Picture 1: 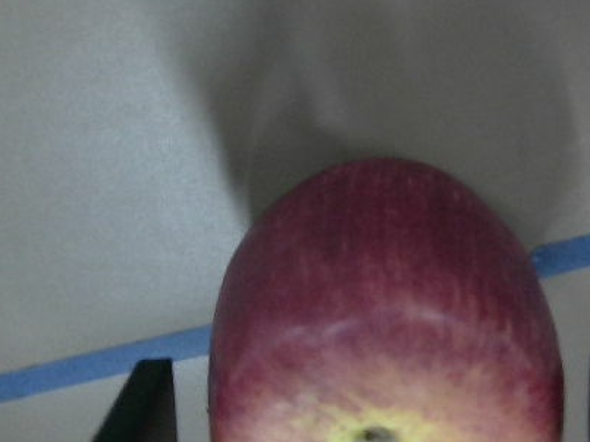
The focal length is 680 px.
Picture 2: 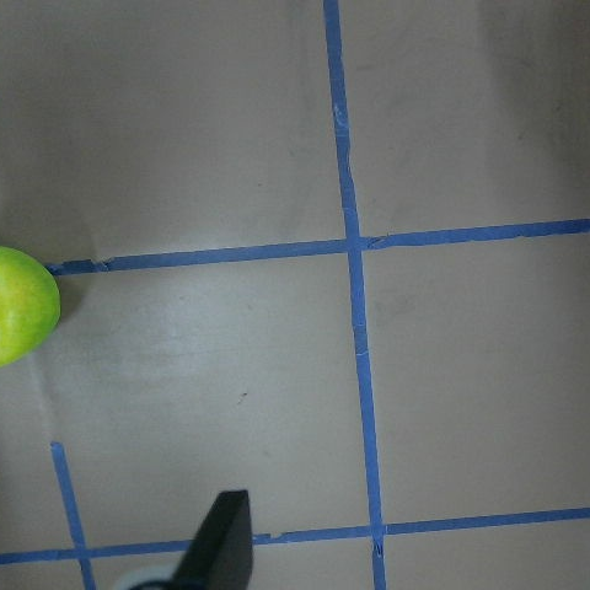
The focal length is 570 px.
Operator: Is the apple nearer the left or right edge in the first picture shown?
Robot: right
